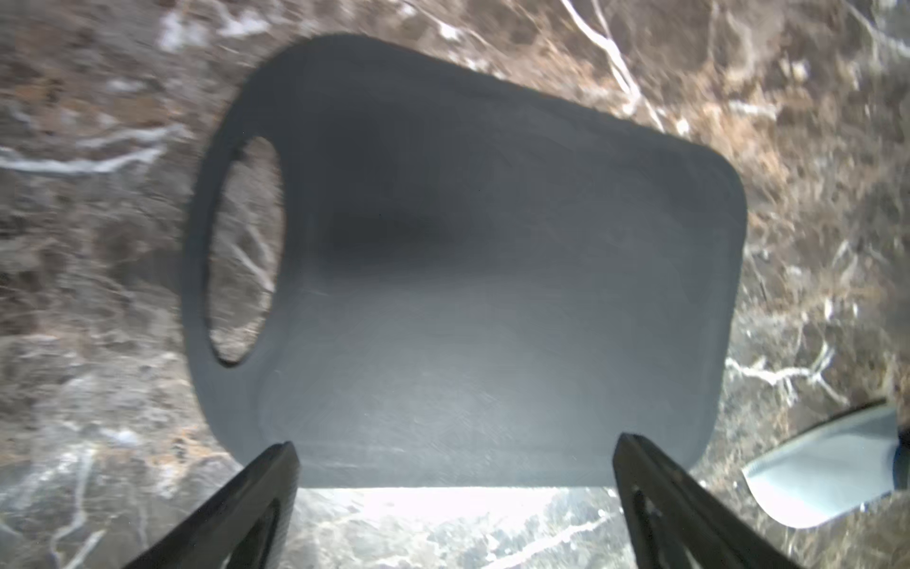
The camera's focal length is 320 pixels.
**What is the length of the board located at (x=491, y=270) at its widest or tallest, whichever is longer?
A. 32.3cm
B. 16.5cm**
A. 32.3cm

